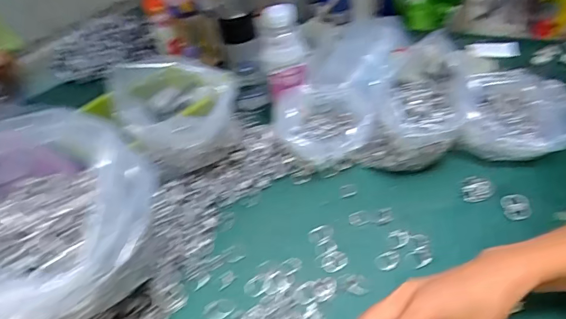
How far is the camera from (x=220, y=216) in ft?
1.744

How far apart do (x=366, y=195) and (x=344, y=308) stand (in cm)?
17.0

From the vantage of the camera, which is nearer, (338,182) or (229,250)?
(229,250)

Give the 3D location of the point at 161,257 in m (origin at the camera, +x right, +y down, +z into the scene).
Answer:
(-0.145, 0.118, 0.467)

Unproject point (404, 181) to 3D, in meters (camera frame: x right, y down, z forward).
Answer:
(0.169, 0.031, 0.543)

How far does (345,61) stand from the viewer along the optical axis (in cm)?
75.3

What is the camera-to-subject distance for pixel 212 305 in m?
0.443

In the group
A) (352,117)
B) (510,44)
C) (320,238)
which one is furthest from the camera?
(510,44)

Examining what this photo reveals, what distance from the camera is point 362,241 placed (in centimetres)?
48.1

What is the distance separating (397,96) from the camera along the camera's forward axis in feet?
1.900

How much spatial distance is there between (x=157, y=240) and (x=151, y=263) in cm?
3.4

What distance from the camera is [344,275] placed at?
1.466 feet

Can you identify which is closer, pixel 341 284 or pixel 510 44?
pixel 341 284

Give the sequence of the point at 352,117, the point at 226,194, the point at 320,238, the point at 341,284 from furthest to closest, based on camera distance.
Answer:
the point at 352,117
the point at 226,194
the point at 320,238
the point at 341,284

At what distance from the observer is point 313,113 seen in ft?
2.024

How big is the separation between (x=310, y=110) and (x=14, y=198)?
1.318ft

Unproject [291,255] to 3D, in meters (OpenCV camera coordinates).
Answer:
(0.011, 0.117, 0.480)

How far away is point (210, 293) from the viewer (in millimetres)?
457

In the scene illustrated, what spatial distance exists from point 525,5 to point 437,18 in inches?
12.16

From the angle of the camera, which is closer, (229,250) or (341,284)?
(341,284)

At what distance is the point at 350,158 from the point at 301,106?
10.9 cm

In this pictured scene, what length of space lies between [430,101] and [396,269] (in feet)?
0.820

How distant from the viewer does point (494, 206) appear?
0.492m
